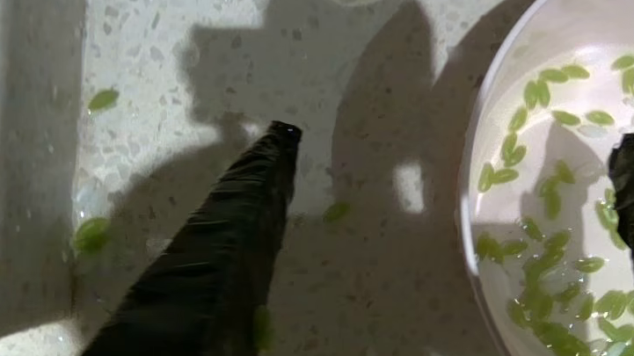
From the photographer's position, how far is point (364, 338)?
159mm

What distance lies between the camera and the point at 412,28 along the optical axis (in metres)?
0.17

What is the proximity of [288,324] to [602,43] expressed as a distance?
0.12 metres

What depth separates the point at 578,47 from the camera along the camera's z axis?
0.16m

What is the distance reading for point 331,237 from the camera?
0.530 feet

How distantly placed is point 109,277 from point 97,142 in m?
0.04

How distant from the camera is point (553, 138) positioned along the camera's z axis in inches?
6.47

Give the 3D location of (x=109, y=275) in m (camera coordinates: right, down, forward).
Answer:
(-0.054, 0.026, 0.158)

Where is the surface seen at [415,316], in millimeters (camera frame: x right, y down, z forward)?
(28, 39, 160)

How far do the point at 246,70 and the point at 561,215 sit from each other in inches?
3.92

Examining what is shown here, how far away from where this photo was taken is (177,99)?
0.533 ft

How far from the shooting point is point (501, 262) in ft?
0.52

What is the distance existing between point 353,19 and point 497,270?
0.274ft

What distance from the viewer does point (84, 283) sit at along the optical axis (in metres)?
0.16

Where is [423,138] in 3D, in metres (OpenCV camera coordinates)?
(0.031, -0.012, 0.166)

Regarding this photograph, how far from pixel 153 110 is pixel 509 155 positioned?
0.331 ft

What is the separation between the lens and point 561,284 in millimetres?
158
